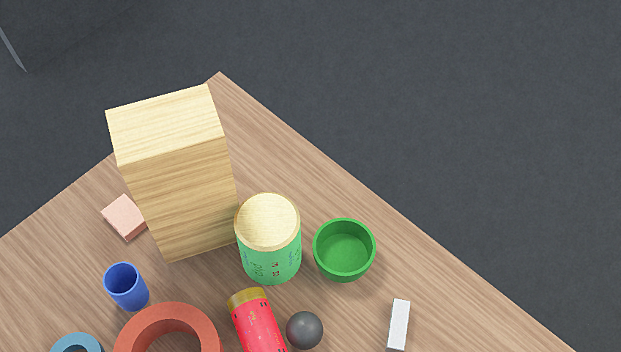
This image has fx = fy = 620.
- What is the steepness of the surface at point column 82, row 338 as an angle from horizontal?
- 0°
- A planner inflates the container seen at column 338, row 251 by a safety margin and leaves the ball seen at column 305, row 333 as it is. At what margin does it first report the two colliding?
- 5.0 cm
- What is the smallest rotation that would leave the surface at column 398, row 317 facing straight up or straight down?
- 0°
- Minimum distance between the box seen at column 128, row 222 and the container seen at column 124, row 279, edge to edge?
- 5.4 cm
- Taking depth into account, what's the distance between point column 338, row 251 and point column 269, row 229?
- 13.3 cm
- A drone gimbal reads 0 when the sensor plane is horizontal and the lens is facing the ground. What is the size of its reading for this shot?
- 31°
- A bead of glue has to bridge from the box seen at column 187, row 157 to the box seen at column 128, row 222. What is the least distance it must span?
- 0.6 cm
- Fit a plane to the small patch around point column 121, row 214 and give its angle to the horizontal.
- 0°
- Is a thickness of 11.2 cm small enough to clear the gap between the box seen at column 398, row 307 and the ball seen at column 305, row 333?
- no
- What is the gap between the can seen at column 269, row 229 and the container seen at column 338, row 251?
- 1.3 cm
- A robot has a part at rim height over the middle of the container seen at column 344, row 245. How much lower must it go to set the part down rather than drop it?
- 3.0 cm
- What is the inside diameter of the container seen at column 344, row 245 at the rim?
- 6.9 cm
